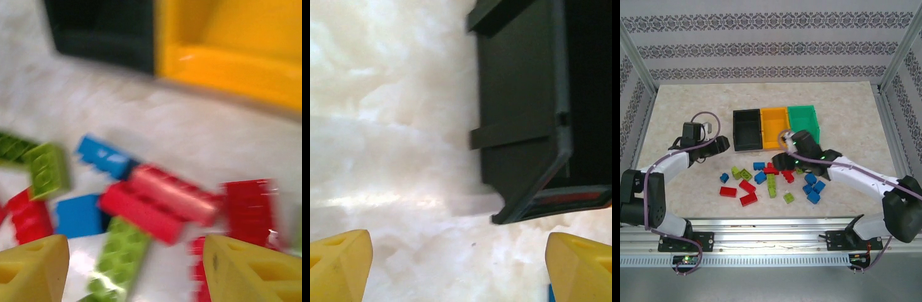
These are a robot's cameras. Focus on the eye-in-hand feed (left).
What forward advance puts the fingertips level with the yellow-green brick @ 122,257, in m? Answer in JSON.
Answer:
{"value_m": 0.066}
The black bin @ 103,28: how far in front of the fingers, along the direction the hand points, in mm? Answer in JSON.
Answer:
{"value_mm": 229}
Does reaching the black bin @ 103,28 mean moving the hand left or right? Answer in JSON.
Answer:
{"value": "left"}
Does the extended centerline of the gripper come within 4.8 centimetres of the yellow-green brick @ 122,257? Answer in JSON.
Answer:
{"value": false}
